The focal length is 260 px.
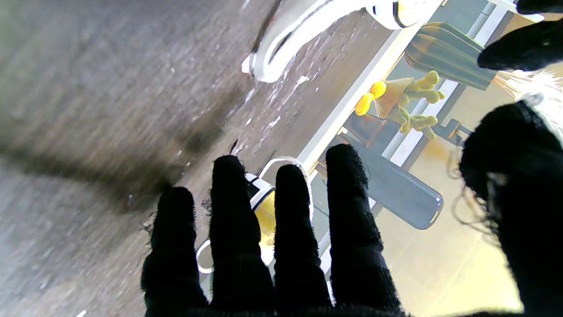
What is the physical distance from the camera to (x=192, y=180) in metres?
0.168

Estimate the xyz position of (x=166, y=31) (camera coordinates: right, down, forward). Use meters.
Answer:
(-0.035, -0.038, 0.077)

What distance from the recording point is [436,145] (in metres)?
0.546

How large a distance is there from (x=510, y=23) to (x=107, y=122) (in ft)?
2.552

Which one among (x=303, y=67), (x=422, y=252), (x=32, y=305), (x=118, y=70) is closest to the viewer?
(x=118, y=70)

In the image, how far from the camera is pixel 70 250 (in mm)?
100

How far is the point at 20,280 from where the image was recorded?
8.5 centimetres

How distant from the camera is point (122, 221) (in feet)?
0.399

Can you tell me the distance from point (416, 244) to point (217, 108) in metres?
0.529

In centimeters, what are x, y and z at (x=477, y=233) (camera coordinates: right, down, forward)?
(40.0, 15.3, 52.1)

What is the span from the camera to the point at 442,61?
56.2cm

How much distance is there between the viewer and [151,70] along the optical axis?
0.081 meters

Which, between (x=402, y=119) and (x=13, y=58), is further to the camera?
(x=402, y=119)

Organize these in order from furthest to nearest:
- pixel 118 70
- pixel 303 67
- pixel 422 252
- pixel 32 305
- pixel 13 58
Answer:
pixel 422 252 → pixel 303 67 → pixel 32 305 → pixel 118 70 → pixel 13 58

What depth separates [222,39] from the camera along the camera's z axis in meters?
0.102

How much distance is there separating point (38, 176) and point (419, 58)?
0.654m

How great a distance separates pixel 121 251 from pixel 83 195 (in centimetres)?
6.7

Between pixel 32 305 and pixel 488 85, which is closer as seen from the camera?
pixel 32 305

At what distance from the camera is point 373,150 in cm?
55.0

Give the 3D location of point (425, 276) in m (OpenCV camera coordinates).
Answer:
(0.286, 0.234, 0.503)

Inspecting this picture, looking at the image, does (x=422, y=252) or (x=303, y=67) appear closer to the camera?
(x=303, y=67)

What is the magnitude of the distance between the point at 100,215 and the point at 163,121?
0.048 metres
